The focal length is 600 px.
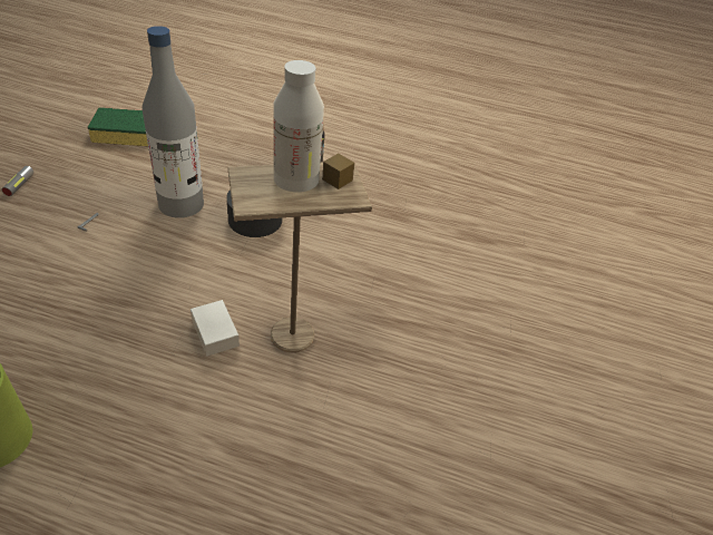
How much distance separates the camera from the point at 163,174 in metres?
0.94

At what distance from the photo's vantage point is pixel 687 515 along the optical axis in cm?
70.8

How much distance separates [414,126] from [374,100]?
5.04 inches

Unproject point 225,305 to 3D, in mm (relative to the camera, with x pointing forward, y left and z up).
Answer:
(869, 191, -56)

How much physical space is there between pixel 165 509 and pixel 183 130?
531 millimetres

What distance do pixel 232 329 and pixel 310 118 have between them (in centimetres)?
33.9

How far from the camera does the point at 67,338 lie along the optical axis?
0.80 metres

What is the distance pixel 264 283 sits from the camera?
909 millimetres

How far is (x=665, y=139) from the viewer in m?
1.35

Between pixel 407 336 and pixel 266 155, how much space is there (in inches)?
19.46

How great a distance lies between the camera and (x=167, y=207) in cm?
98.5

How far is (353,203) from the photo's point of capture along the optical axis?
647 mm

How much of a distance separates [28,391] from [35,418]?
0.139ft

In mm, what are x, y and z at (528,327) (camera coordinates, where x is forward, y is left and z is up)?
(899, -259, -89)

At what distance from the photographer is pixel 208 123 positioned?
1.21 metres

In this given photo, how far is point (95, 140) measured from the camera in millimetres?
1121

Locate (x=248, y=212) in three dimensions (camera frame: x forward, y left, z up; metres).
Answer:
(0.619, 0.112, 0.057)
